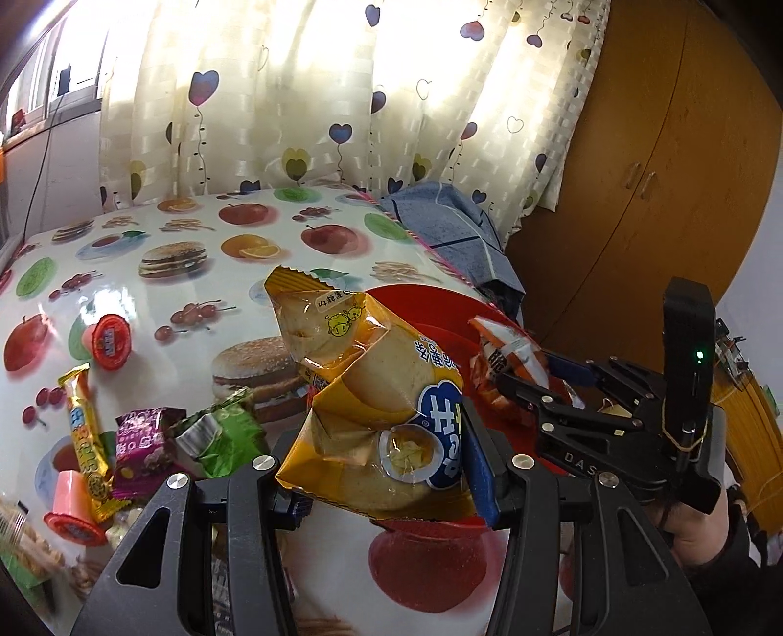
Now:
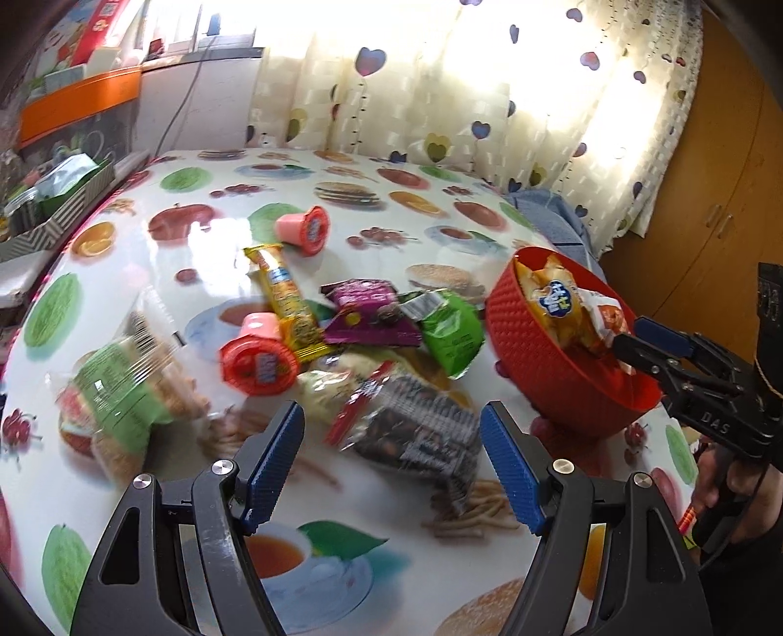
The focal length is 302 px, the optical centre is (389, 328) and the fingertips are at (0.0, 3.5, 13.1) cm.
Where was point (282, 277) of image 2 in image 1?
[77, 421]
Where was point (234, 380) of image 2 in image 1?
[68, 538]
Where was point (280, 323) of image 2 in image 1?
[80, 480]
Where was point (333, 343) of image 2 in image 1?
[121, 498]
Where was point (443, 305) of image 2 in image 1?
[218, 433]
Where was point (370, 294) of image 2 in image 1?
[139, 437]
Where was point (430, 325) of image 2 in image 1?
[209, 461]
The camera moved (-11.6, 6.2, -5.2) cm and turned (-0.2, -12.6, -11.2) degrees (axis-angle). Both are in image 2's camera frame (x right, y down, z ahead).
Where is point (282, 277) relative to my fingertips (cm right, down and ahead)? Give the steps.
In image 1: (77, 421)
Lens distortion: too large to triangulate
Depth by eye ≈ 21.1 cm
Right of the camera ≈ -7.9 cm
Down from the camera ≈ -3.8 cm
From the fingertips = (right, down, depth) − fingertips = (-7.9, -3.8, 21.1) − (0.0, 3.5, 13.1) = (-7.9, -7.3, 8.0) cm
Would closing now pinch that exact spot? no
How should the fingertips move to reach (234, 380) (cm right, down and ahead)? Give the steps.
In image 1: (68, 538)
Lens distortion: too large to triangulate
Depth by eye ≈ 15.8 cm
Right of the camera ≈ -9.0 cm
Down from the camera ≈ 3.1 cm
From the fingertips = (right, down, depth) − fingertips = (-9.0, 3.1, 15.8) − (0.0, 3.5, 13.1) = (-9.0, -0.4, 2.7) cm
Would closing now pinch that exact spot? no
